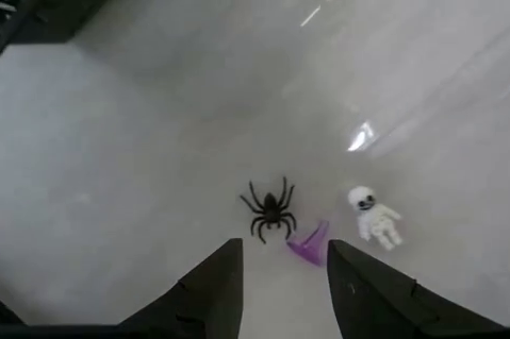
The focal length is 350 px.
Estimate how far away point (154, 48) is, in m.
0.166
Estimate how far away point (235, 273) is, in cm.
8.5
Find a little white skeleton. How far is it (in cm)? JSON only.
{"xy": [374, 216], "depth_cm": 16.9}
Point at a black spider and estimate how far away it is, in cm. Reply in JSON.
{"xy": [269, 208], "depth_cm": 17.7}
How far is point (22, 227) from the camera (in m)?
0.185
